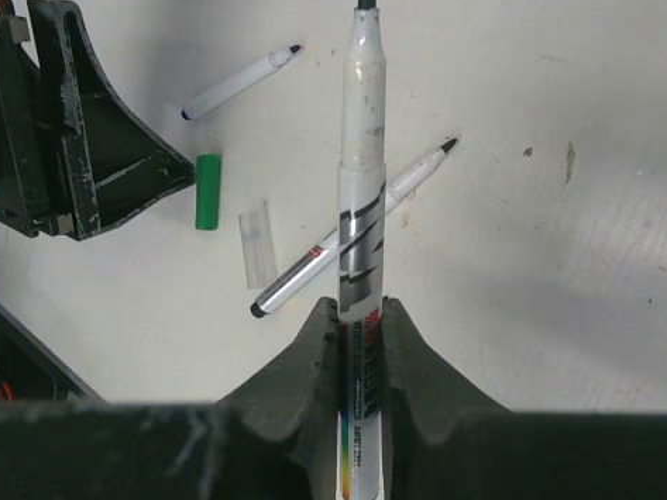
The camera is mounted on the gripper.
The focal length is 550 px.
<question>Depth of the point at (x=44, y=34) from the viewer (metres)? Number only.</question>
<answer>0.222</answer>
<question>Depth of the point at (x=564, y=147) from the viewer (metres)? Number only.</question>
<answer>0.200</answer>
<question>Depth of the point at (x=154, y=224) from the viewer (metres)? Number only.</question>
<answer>0.345</answer>
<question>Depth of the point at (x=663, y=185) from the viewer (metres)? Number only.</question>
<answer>0.181</answer>
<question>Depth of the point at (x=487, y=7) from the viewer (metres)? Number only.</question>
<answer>0.218</answer>
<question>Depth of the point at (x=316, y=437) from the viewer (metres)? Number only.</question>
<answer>0.074</answer>
